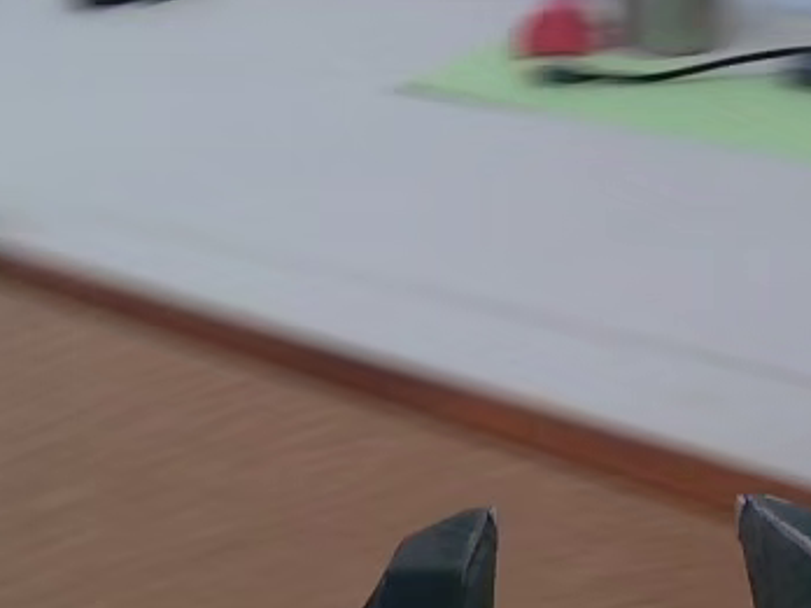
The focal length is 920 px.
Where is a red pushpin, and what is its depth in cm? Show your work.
Position in the image: (555, 31)
Endpoints: (519, 27), (591, 23)
Size in the image = √((591 − 519)² + (27 − 23)²) = 72 px
True size ≈ 4.2 cm
Depth = focal length × true size / size in the image = 920 × 4.2 / 72 = 53.7 cm
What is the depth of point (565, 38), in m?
0.535
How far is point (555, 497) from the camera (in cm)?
23.5
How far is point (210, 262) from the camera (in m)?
0.363
